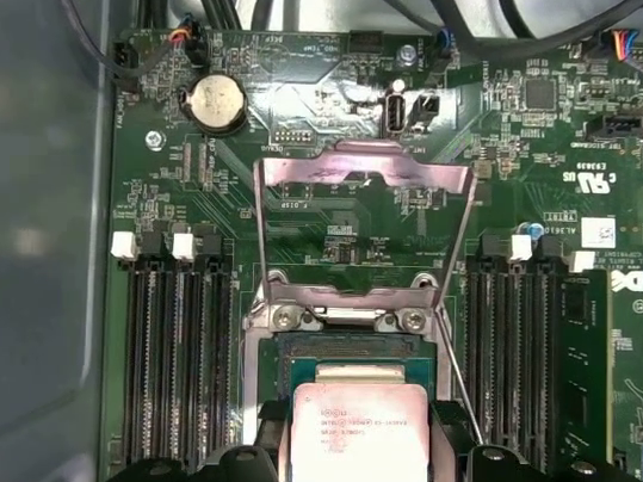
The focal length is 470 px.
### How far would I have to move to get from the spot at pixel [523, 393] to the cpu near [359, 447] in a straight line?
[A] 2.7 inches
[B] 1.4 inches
A

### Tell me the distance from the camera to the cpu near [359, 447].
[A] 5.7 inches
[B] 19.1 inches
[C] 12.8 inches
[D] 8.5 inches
A

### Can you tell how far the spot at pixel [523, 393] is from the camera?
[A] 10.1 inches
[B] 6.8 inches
B

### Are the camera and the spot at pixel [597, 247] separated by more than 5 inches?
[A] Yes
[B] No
A

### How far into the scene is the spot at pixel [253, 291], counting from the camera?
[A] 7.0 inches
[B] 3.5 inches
A

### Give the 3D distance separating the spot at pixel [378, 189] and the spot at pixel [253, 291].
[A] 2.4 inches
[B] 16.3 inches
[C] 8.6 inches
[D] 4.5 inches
A

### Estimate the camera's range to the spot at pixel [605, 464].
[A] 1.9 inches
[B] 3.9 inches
B

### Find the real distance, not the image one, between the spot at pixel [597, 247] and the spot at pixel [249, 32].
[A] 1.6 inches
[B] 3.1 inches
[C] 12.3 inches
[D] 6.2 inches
D

